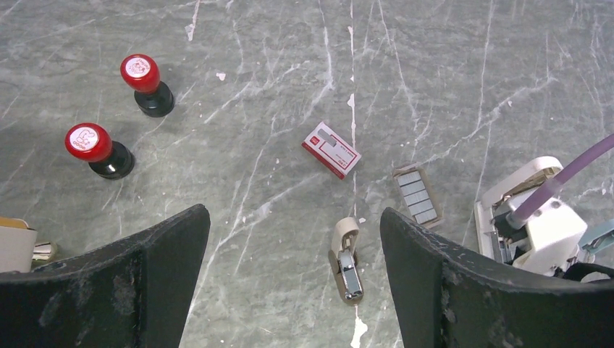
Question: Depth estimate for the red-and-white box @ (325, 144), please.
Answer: 39.4 cm

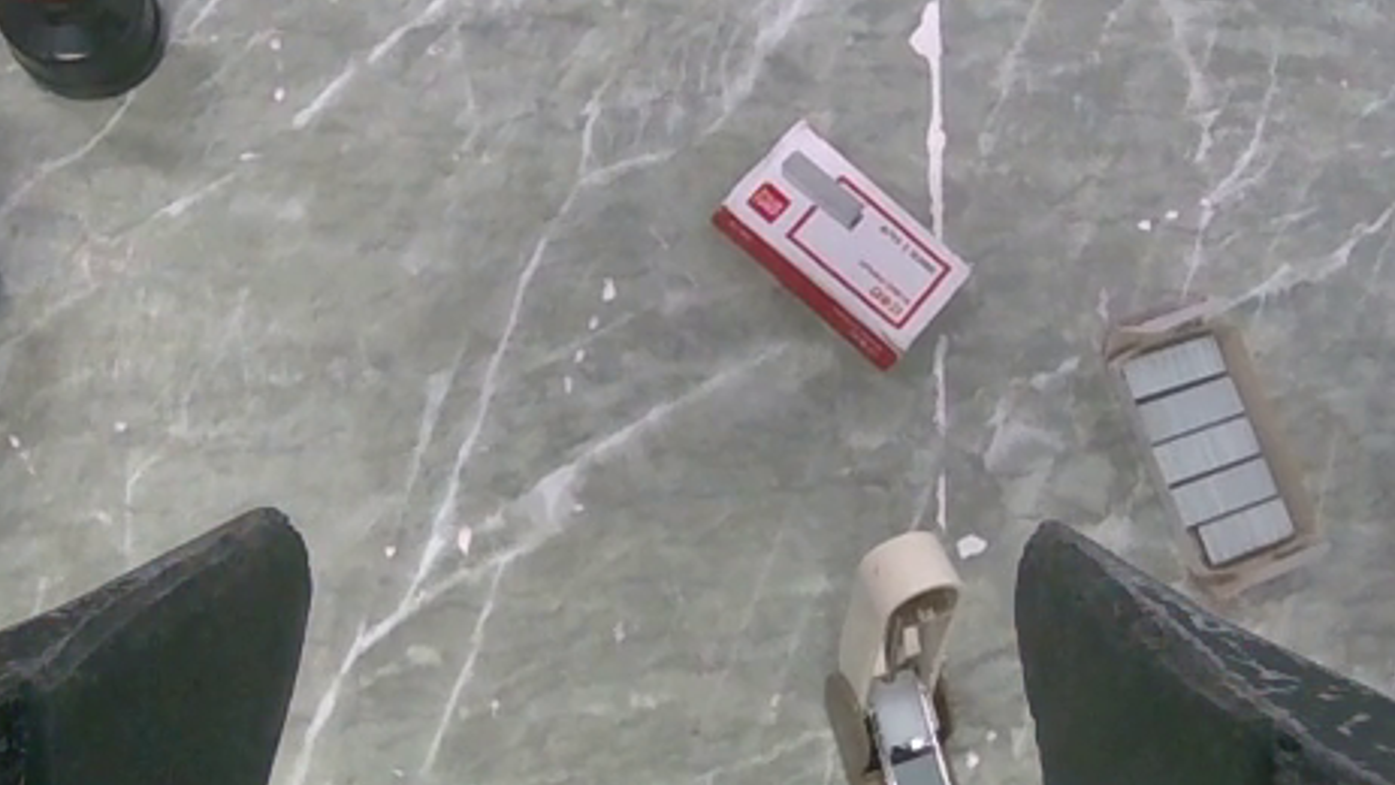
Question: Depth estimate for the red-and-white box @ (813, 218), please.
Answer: 38.0 cm

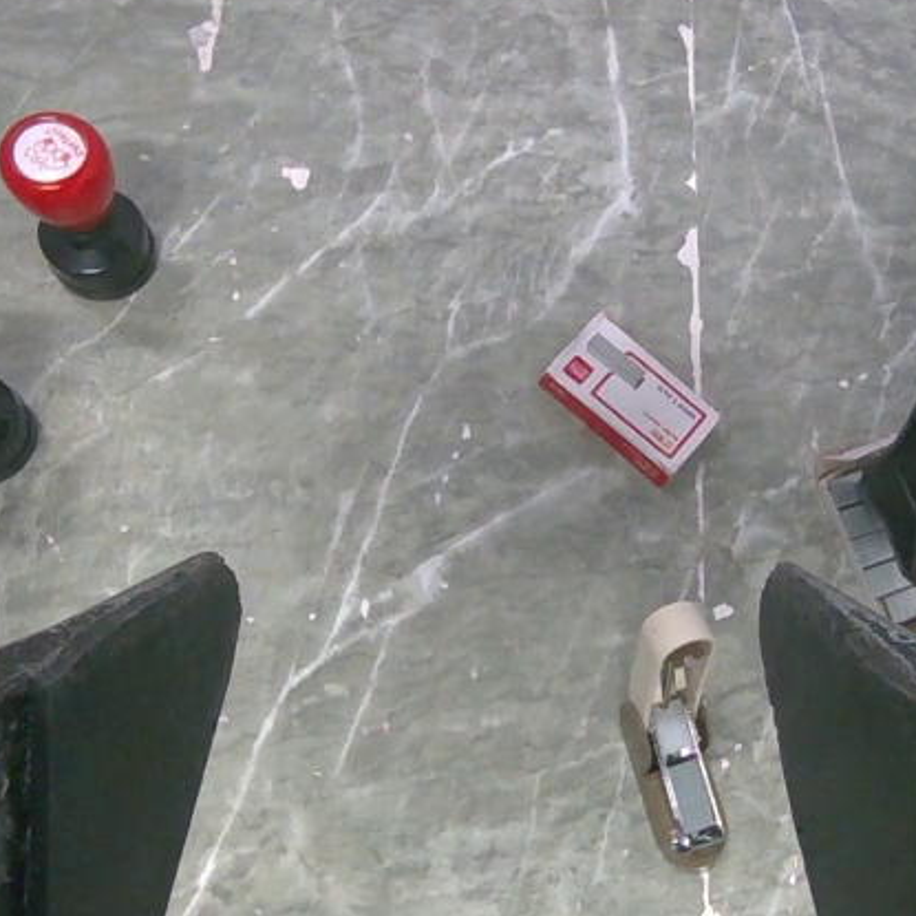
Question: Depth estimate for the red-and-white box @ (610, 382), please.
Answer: 39.6 cm

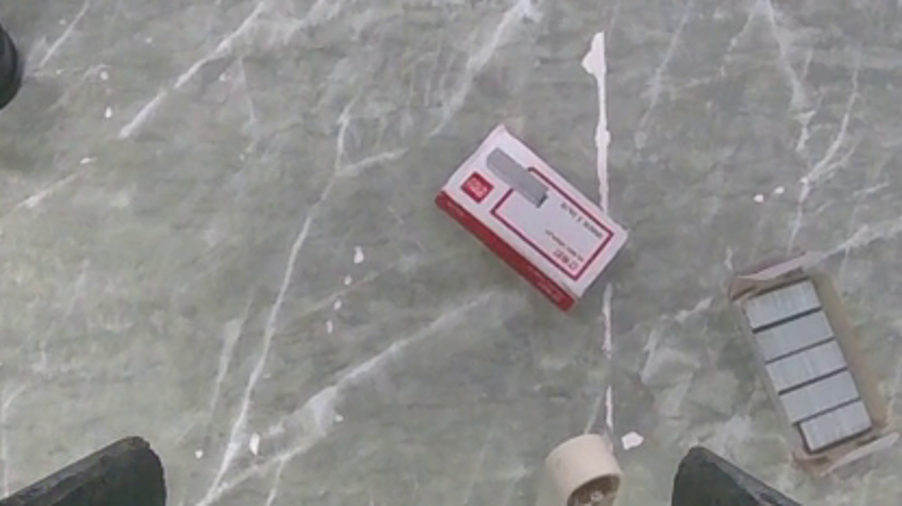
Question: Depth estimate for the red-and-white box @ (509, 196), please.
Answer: 36.6 cm

